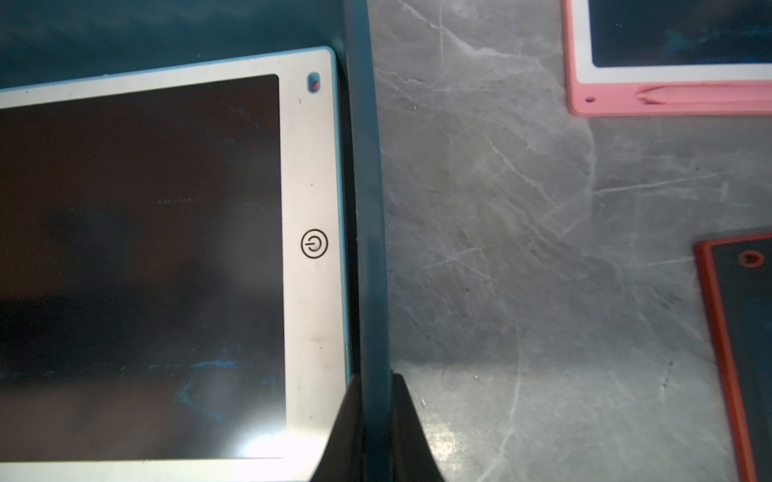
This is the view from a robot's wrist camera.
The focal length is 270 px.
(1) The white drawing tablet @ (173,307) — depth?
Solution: ~12.6 cm
